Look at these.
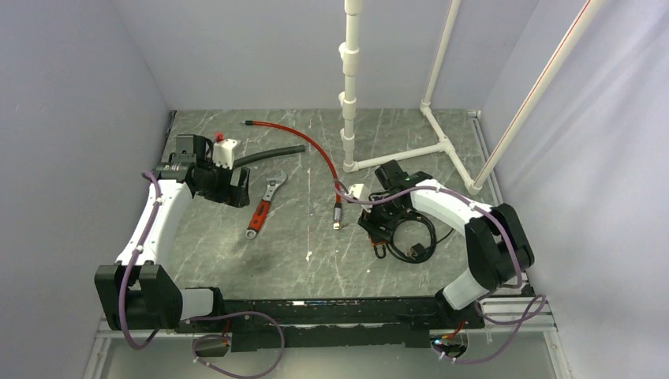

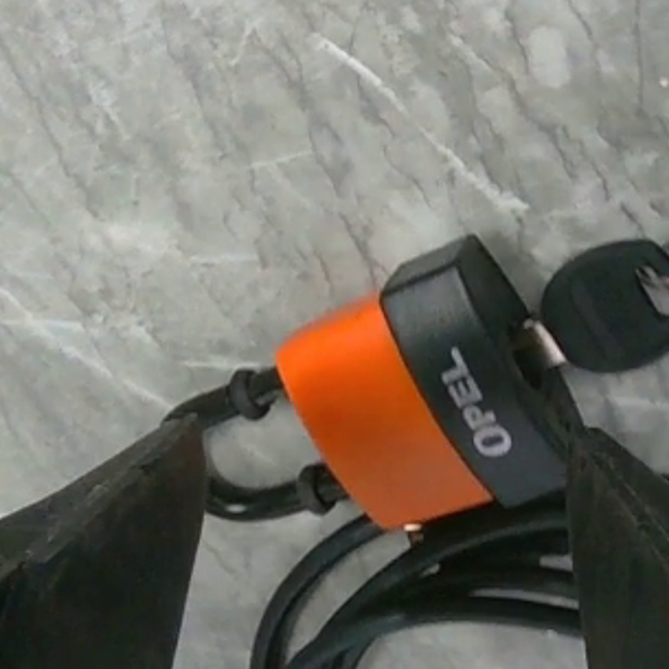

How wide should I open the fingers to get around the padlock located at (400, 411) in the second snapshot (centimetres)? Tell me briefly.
Looks like 4.1 centimeters.
